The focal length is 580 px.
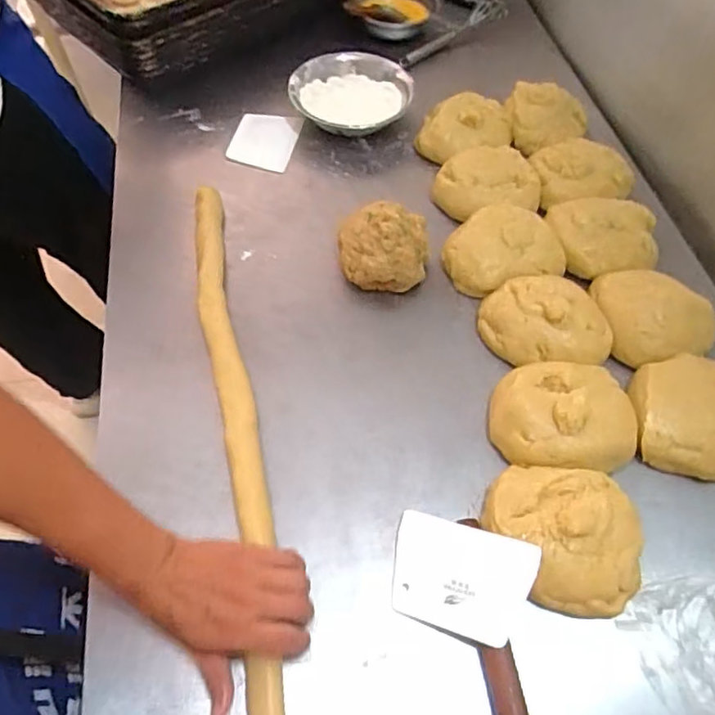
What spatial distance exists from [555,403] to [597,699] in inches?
10.59

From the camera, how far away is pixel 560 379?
0.631m

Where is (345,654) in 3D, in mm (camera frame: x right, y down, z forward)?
(-11, 272, 528)

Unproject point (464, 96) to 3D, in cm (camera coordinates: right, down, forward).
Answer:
(16.5, -40.4, 89.2)

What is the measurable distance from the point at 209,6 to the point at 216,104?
0.143 metres

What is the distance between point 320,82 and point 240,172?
0.718ft

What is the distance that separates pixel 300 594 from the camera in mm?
494

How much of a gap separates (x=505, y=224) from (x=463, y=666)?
1.624 ft

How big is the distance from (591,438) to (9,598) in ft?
1.872

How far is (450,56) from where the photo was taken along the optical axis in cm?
103.3

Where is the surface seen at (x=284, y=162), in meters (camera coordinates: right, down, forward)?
(-0.108, -0.287, 0.849)

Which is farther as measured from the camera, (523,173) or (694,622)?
(523,173)

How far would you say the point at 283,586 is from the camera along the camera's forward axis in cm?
48.5

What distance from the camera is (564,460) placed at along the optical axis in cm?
58.7

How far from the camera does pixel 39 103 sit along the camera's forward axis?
2.566 feet

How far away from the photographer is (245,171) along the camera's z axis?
33.49 inches

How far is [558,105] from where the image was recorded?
2.875 feet

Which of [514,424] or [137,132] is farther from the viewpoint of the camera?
[137,132]

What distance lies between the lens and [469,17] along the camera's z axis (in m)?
1.055

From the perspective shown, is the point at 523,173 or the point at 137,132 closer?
the point at 523,173

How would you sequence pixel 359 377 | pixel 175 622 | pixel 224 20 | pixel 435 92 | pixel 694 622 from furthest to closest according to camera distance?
pixel 435 92 → pixel 224 20 → pixel 359 377 → pixel 694 622 → pixel 175 622

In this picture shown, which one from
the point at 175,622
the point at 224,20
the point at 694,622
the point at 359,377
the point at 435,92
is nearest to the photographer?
the point at 175,622

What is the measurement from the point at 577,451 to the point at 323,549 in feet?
0.897
